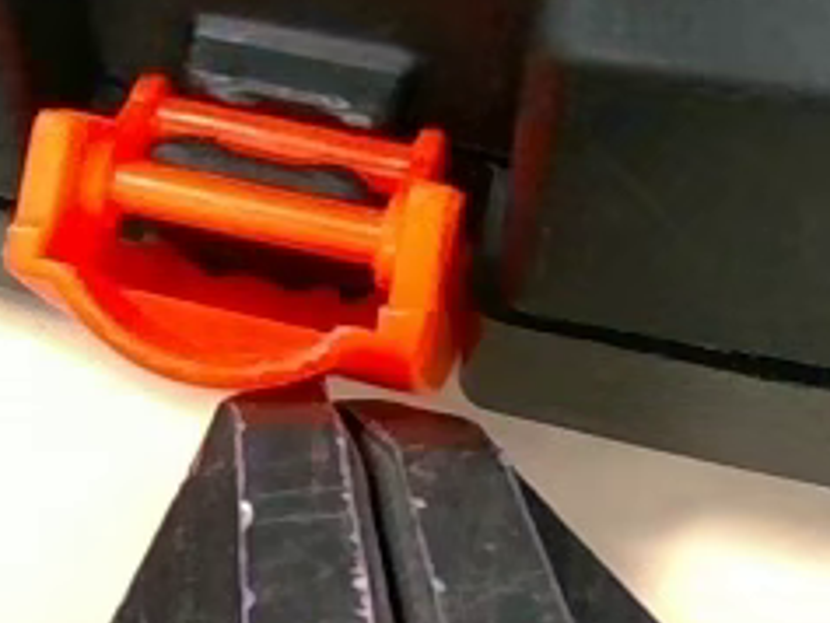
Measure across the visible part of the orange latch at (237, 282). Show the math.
True size ≈ 1.8 cm
Opposite edges: (216, 387), (272, 112)
Size in pixels = √((272 − 216)² + (387 − 112)²) = 281 px
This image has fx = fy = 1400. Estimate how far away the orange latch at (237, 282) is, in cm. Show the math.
Depth = focal length × true size / size in pixels = 1400 × 1.8 / 281 = 9.0 cm
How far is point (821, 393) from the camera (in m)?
0.093
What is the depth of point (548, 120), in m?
0.076
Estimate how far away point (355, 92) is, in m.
0.090
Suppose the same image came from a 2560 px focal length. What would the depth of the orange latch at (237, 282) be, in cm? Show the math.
Depth = focal length × true size / size in pixels = 2560 × 1.8 / 281 = 16.4 cm
